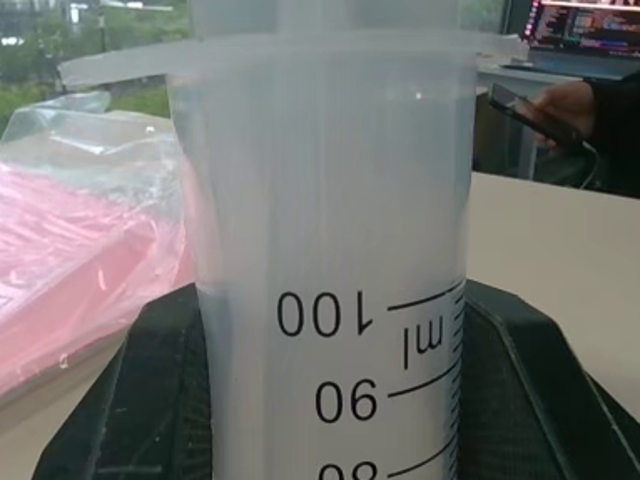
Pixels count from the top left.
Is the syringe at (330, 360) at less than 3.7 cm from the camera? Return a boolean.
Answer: false
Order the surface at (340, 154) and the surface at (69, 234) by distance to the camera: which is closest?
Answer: That's the surface at (340, 154).
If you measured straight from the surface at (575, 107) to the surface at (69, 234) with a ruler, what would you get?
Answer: ~81.2 cm
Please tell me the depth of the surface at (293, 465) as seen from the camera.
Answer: I'd estimate 8.0 cm.
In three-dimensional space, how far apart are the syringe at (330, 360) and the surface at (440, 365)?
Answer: I'd say 1.5 cm.
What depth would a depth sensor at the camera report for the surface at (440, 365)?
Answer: Its depth is about 8.1 cm.
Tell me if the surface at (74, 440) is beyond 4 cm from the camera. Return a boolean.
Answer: true
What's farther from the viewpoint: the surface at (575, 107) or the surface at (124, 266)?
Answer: That would be the surface at (575, 107).
